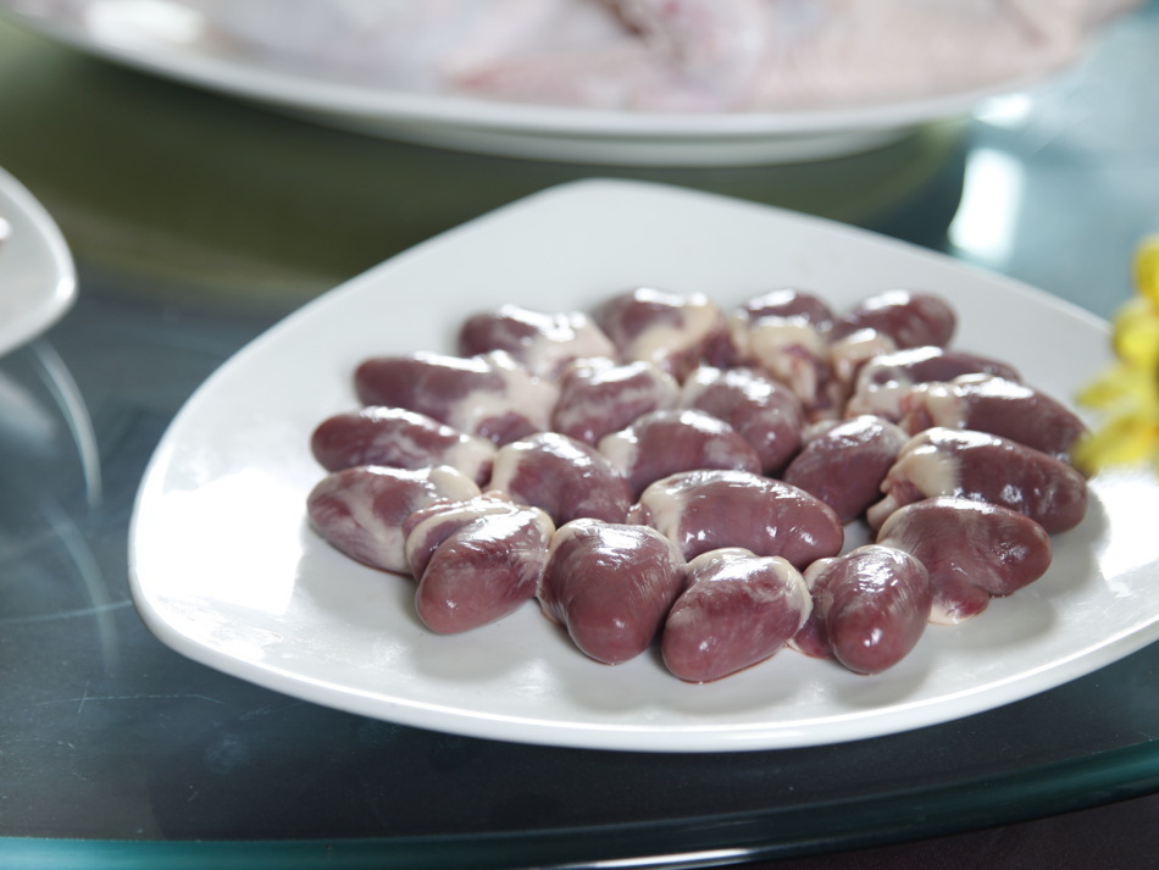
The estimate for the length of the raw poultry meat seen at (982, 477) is four centimetres.
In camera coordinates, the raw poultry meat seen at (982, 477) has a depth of forty-five centimetres.
